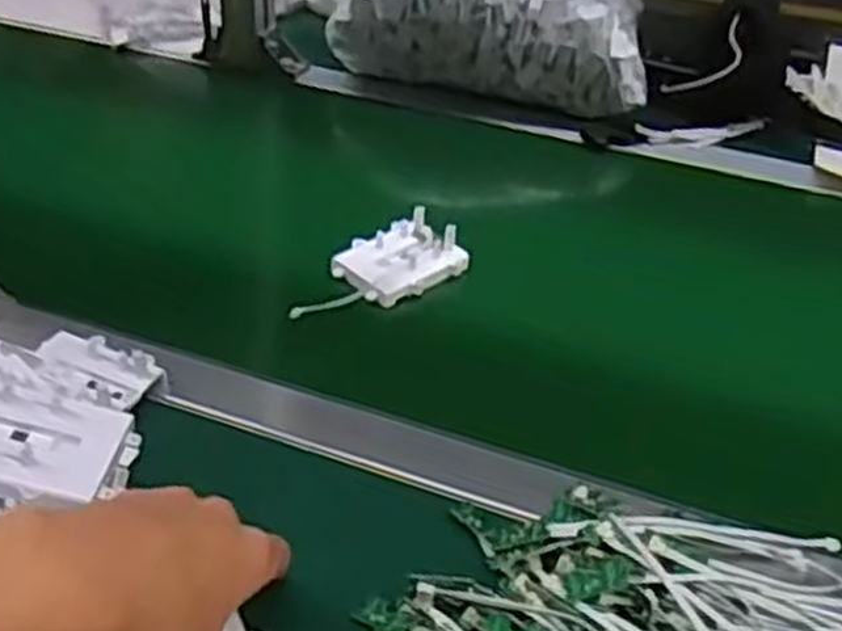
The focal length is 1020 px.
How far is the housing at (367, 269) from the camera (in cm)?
72.5
